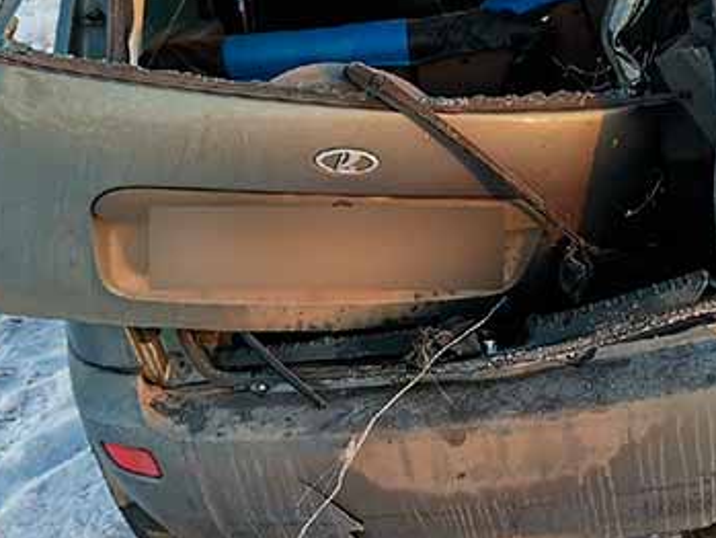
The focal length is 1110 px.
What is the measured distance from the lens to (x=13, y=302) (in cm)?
216

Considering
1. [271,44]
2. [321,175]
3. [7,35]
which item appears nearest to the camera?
[321,175]

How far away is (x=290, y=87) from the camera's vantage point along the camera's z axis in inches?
83.0

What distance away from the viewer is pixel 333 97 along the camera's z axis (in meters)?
2.07

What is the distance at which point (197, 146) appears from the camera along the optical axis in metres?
2.06

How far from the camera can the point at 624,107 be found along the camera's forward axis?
2275 millimetres

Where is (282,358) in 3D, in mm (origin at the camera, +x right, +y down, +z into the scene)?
(-154, 184, 2301)

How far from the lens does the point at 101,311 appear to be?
2135 mm

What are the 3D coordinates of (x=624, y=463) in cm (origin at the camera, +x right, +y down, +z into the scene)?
(51, 37, 208)

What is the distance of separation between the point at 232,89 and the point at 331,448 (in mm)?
695

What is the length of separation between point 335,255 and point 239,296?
7.9 inches

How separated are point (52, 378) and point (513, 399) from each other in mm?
2327

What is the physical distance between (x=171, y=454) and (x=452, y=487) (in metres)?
0.56

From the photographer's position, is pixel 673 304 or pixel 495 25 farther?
pixel 495 25

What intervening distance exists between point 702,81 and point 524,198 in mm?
513

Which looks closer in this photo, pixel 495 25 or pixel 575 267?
pixel 575 267

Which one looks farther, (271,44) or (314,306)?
(271,44)

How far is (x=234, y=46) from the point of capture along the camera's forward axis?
2979mm

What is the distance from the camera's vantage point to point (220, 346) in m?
2.38

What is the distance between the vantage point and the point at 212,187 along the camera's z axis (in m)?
2.08

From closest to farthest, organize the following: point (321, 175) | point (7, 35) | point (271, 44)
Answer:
1. point (321, 175)
2. point (7, 35)
3. point (271, 44)

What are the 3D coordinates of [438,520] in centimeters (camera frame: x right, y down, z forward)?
(16, 50, 217)

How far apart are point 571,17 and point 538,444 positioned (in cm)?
136
